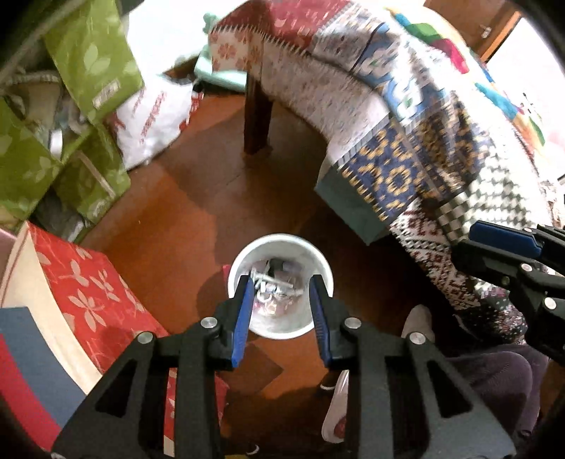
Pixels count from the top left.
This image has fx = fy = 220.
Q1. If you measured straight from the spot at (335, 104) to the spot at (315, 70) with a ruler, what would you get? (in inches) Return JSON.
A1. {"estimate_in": 2.4}

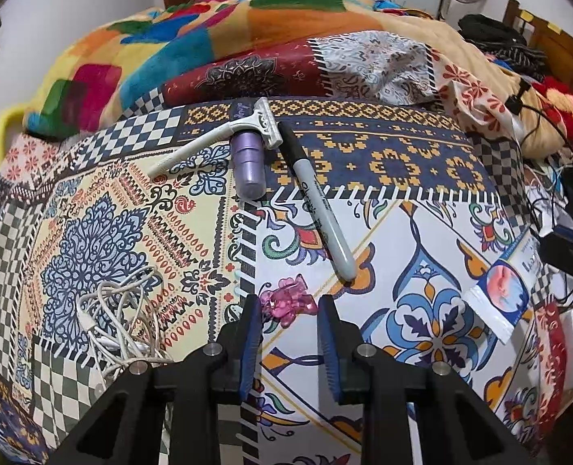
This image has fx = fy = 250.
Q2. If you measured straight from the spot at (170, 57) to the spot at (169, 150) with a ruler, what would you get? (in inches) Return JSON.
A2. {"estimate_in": 7.9}

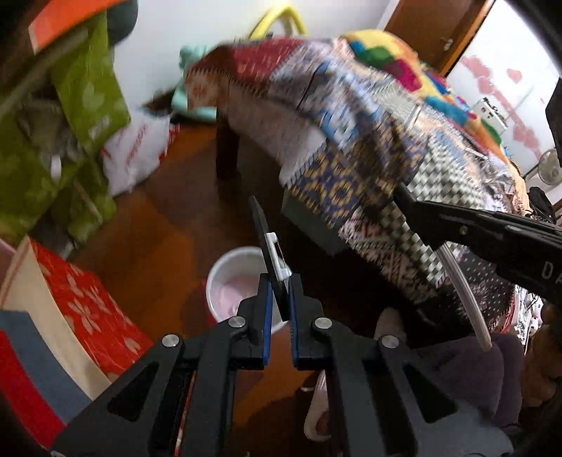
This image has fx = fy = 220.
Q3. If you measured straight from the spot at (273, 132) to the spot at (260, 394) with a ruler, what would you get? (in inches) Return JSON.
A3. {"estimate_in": 25.9}

